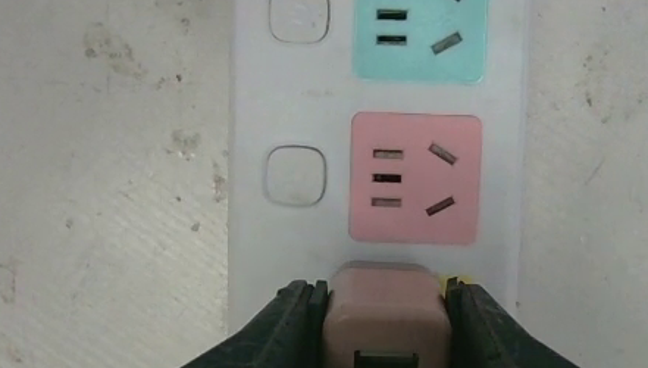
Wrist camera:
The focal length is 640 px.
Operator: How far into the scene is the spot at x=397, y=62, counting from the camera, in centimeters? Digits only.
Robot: 16.5
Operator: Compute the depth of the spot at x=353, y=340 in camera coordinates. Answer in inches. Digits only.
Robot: 4.8
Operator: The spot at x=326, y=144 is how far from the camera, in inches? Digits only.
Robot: 6.7
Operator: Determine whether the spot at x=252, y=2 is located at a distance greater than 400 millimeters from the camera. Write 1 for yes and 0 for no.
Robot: 0
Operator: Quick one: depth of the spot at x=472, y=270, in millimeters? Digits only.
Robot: 168
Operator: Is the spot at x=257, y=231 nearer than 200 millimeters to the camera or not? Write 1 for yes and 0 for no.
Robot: 1
